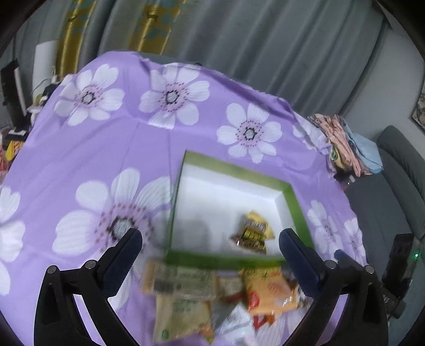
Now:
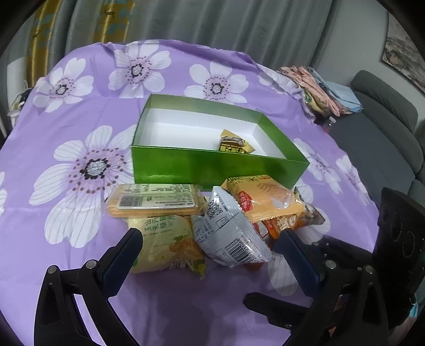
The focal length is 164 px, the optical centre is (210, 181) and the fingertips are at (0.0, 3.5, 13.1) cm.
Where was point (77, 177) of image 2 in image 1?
[103, 237]
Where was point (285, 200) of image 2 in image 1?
[285, 300]
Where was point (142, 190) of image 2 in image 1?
[171, 274]
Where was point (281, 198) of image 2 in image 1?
[282, 299]
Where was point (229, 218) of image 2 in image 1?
[240, 326]
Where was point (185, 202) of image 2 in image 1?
[208, 295]
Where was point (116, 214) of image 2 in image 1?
[149, 294]
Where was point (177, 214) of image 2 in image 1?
[200, 301]
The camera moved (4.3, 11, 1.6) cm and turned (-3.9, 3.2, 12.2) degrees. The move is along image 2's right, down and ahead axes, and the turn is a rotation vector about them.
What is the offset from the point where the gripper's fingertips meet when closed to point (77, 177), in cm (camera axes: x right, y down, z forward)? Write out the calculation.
Same point in image 1: (103, 237)
Lens distortion: too large to triangulate
Depth ≈ 18.3 cm
Right of the camera ≈ -19.9 cm
Down from the camera ≈ -0.6 cm
Offset = (right, down, depth) - fingertips = (-19.9, -0.6, 18.3) - (0.0, 3.5, 13.1) = (-19.9, -4.1, 5.2) cm
If I closed now, would that point be between the fingertips? no
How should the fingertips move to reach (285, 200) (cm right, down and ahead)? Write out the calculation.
Same point in image 1: (285, 300)
Lens distortion: too large to triangulate
Depth ≈ 16.7 cm
Right of the camera ≈ 8.3 cm
Down from the camera ≈ 2.1 cm
Offset = (right, down, depth) - fingertips = (8.3, 2.1, 16.7) - (0.0, 3.5, 13.1) = (8.3, -1.4, 3.6) cm
If I closed now, would that point be between the fingertips? no
